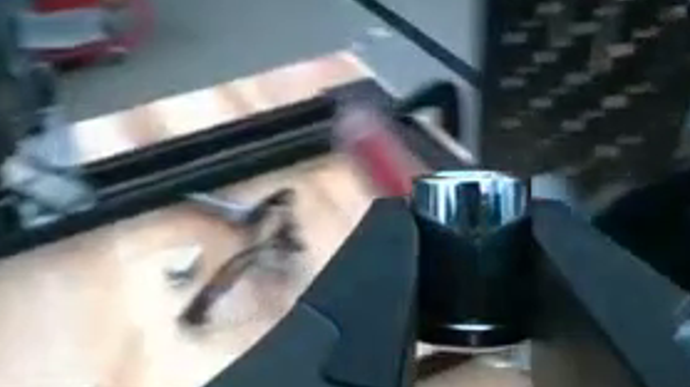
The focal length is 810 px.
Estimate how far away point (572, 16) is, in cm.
36.4
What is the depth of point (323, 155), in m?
0.755
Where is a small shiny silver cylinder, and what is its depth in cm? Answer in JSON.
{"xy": [467, 202], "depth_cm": 9.6}
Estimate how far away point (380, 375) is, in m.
0.061
